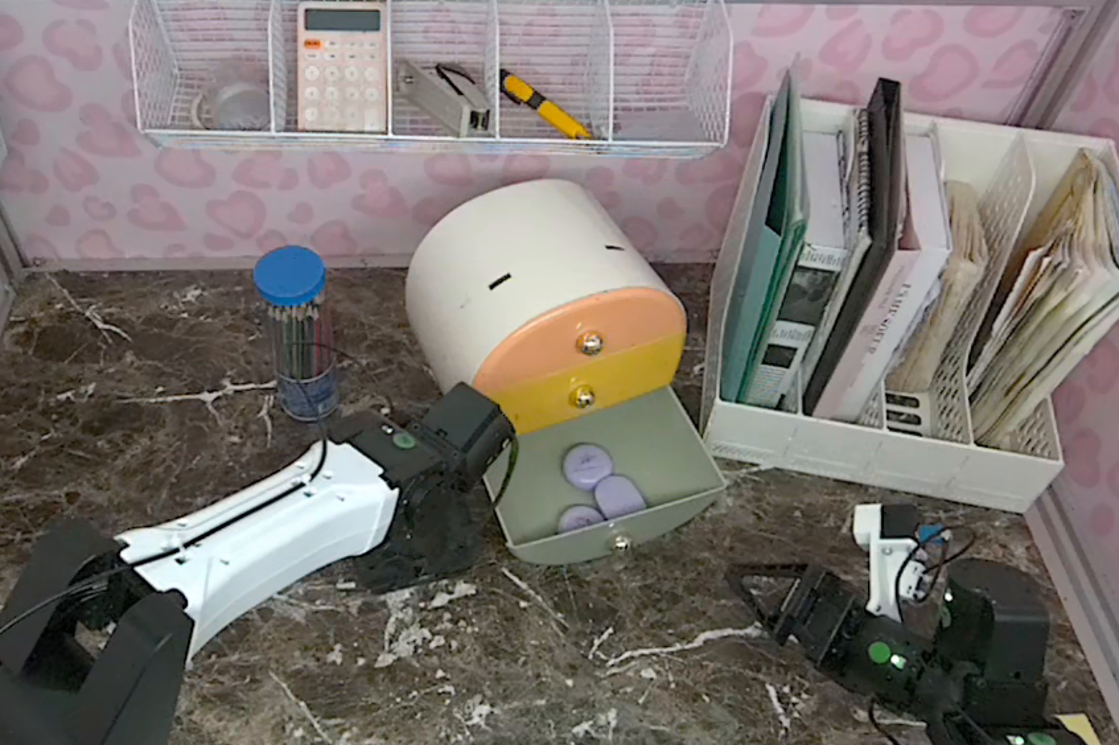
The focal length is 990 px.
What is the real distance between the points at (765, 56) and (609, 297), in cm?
39.2
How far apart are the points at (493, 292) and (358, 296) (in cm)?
35.0
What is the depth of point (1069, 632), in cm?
92.2
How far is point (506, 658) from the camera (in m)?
0.906
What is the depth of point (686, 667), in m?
0.903
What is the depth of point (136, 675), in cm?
45.9
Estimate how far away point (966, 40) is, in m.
1.047
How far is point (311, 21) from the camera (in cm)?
96.5
